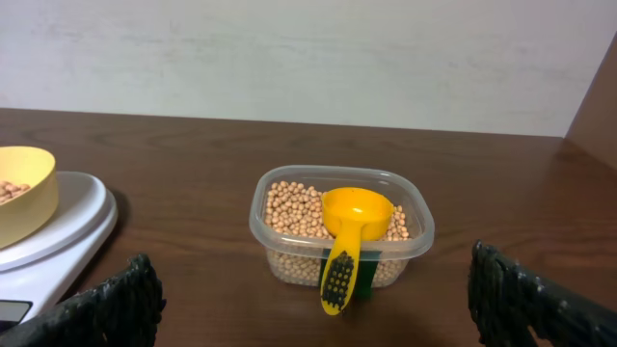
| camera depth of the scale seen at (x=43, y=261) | 268 mm |
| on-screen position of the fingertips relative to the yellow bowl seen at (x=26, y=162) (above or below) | below |
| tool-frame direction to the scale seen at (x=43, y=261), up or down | down |
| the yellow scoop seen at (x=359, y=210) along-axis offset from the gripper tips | 188 mm |
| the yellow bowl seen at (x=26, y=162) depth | 307 mm |
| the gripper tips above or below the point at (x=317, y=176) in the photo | below |
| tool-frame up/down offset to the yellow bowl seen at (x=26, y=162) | 48 mm down |
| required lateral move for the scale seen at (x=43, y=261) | left |
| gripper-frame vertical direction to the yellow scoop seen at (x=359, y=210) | down |
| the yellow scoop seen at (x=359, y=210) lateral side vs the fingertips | right |
